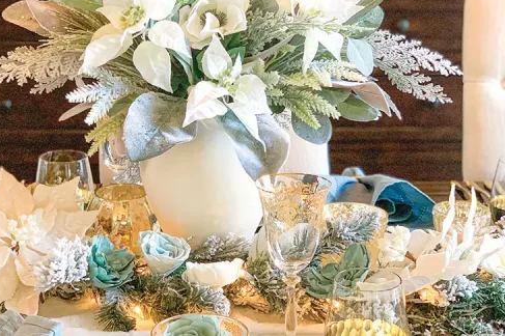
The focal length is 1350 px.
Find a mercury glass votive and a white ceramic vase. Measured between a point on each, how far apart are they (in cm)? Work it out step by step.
Mercury glass votive: pixel (124, 215), depth ≈ 225.3 cm
White ceramic vase: pixel (202, 189), depth ≈ 215.4 cm
Offset across the image ≈ 14.0 cm
Depth offset = 225.3 − 215.4 = 9.9 cm
Total distance = √(offset across the image² + depth offset²) = √(14.0² + 9.9²) = 17.1 cm
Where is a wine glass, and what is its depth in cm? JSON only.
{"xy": [66, 172], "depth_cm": 244.3}
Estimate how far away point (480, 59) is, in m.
3.033
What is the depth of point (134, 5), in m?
2.052
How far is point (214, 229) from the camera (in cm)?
217.5
